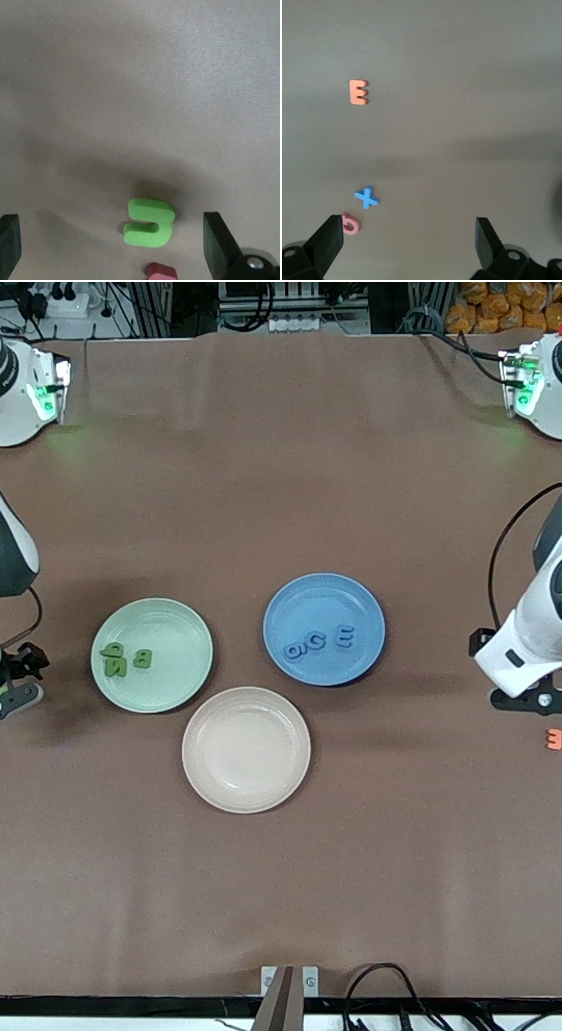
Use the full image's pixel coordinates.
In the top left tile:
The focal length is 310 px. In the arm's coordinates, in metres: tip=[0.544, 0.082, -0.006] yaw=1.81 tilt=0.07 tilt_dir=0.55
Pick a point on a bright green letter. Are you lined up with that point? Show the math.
Bright green letter: at (150, 218)
Going straight down, the gripper lands at: (112, 216)
Offset right in the image ≈ 0.019 m
Offset up in the image ≈ 0.002 m
Image right, in the arm's axes = (cos(yaw), sin(yaw)) = (cos(1.81), sin(1.81)) = (-0.237, 0.972)
Image up, in the arm's axes = (-sin(yaw), cos(yaw)) = (-0.972, -0.237)
Move = offset right · image right + offset up · image up = 0.019 · (-0.237, 0.972) + 0.002 · (-0.972, -0.237) = (-0.006, 0.018) m
Target = tip + move = (0.544, 0.082) + (-0.006, 0.018) = (0.538, 0.100) m
Length of the move = √((-0.006)² + 0.018²) = 0.019 m
Lined up (within 0.02 m)? 0.019 < 0.02, so yes
